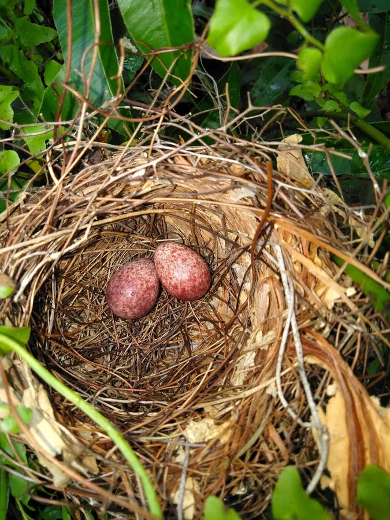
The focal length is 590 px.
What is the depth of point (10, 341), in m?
0.197
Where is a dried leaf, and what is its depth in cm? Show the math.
Location: (293, 161)
Edge pixels: (284, 138), (305, 187)
Size in pixels = sqrt((305 - 284)^2 + (187 - 138)^2) = 53 px
True size: about 2.0 cm
Depth = focal length * true size / size in pixels = 590 * 2.0 / 53 = 22.3 cm
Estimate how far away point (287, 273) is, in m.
0.215
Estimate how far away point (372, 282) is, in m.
0.202
